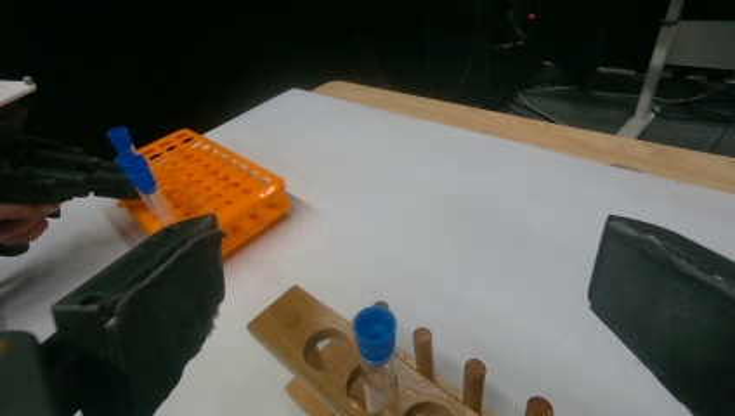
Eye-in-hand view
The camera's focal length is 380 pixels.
Could you tell me how long the blue cap at (373, 325) is in the real world (cm)? Digits only.
=> 2.1
i wonder if the blue cap at (373, 325) is wider than 3 cm
(Y/N)
=> N
Report the depth value at the blue cap at (373, 325). Use cm. Digits only.
=> 14.4
Estimate how far from the lens the orange rack is. Use cm. Digits only.
=> 39.5
